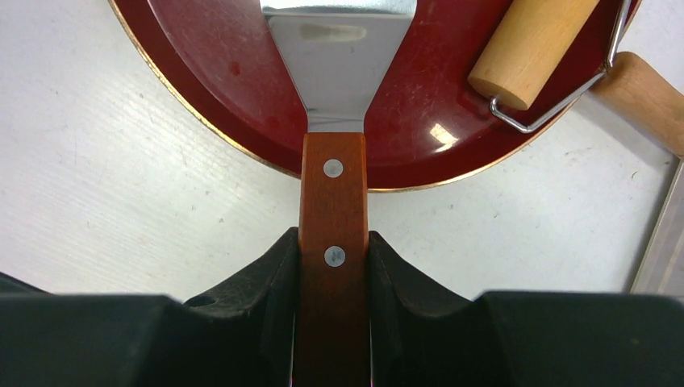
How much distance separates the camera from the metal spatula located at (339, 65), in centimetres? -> I'd say 13.1 centimetres.
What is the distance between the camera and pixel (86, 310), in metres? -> Around 0.033 metres.
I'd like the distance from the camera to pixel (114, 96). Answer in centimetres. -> It's roughly 20.3 centimetres from the lens.
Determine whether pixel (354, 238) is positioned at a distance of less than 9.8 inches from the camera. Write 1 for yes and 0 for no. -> 1
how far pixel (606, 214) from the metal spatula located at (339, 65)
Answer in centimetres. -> Estimated: 27.1 centimetres.
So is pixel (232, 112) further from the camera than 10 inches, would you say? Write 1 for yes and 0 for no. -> 0
